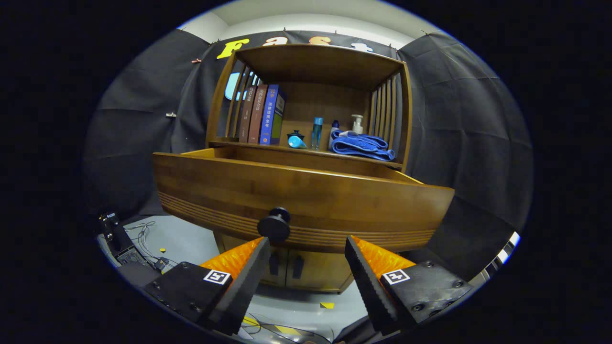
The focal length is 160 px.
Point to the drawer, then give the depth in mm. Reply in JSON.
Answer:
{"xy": [306, 198], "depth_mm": 184}

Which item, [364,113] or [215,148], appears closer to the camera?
[215,148]

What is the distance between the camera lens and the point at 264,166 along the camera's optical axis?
0.575ft

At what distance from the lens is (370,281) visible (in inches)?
2.74

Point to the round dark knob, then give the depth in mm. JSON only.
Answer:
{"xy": [274, 224], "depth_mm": 161}

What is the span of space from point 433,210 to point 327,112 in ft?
2.032

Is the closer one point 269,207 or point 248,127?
point 269,207

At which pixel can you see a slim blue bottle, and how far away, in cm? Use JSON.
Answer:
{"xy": [317, 132], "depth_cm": 58.3}

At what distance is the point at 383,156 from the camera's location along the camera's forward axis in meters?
0.397

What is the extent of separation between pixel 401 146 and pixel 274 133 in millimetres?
452

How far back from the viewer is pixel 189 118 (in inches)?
35.23

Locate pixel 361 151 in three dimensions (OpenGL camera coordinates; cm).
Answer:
(14.3, 8.5, -40.9)

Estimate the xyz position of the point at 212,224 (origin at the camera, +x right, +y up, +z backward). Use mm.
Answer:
(-155, -84, -205)

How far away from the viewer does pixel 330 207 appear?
0.610ft

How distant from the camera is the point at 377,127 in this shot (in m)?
0.542

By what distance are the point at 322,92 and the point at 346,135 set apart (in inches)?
14.80

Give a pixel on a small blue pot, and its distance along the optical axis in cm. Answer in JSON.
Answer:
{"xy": [296, 139], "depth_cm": 38.6}

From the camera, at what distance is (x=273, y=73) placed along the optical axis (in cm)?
50.6

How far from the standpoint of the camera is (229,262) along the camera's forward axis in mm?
87

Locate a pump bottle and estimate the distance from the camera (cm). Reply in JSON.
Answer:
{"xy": [357, 123], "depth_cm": 57.4}

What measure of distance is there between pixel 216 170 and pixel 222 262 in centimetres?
13.9

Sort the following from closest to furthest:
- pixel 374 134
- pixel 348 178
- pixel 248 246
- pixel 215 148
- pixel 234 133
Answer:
pixel 248 246
pixel 348 178
pixel 215 148
pixel 234 133
pixel 374 134

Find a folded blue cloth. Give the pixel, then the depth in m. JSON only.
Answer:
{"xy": [362, 145], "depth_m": 0.393}
